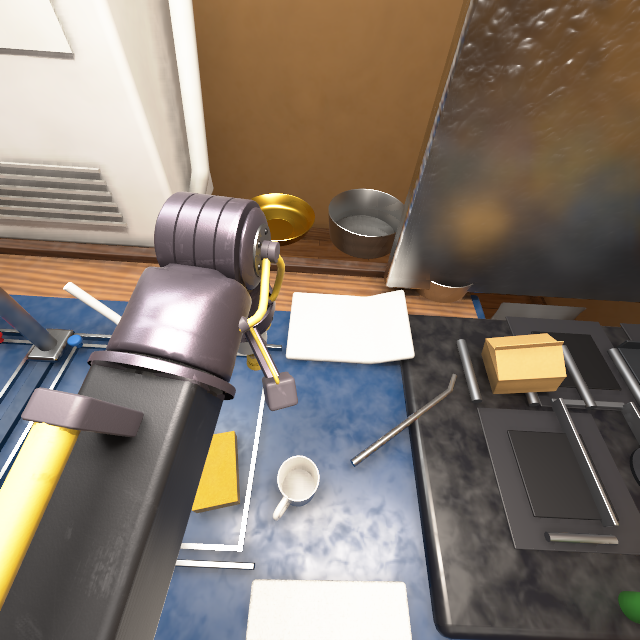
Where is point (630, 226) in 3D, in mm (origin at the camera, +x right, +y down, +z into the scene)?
(702, -211, 736)

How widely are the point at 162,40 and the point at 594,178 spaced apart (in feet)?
3.34

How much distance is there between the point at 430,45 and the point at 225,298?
2.02m

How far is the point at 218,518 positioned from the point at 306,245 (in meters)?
2.07

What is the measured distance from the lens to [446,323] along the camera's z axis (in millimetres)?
872

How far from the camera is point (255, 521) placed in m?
0.60

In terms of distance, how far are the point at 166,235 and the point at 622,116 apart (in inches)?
30.54

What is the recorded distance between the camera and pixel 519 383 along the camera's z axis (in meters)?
0.70

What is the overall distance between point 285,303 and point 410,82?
154.9 centimetres

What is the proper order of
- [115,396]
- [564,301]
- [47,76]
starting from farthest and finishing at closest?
[564,301] → [47,76] → [115,396]

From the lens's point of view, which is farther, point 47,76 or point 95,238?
point 95,238

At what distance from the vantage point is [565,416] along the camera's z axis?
2.288 ft

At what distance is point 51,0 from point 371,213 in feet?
3.00

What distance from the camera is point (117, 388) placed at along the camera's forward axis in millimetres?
167

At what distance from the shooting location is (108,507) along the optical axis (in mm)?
146

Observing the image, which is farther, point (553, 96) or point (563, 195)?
point (563, 195)

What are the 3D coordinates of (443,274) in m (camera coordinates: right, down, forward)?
(0.332, -0.122, 0.874)

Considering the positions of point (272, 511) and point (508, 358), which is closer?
point (272, 511)

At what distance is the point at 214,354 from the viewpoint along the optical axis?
186 mm

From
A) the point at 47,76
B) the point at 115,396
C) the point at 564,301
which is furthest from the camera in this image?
the point at 564,301

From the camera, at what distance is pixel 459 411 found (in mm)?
722

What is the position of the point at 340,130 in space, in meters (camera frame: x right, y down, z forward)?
(0.120, -1.113, 1.913)

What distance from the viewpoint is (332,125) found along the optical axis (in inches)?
74.52
